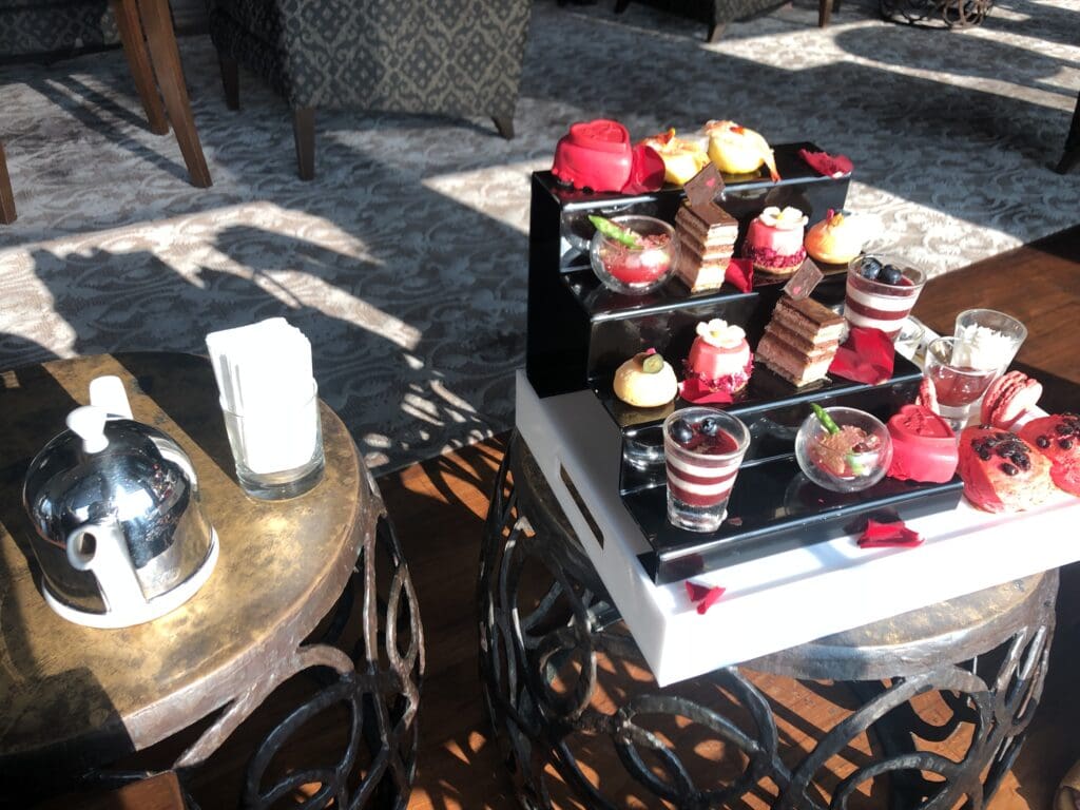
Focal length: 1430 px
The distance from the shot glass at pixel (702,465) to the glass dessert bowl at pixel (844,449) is 10 cm.
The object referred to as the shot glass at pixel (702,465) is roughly 7 cm long.
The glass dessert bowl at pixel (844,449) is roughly 6 cm across.
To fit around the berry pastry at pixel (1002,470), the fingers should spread 5 cm.
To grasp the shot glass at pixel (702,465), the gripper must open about 4 cm.
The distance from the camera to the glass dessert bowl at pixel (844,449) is 86 cm.
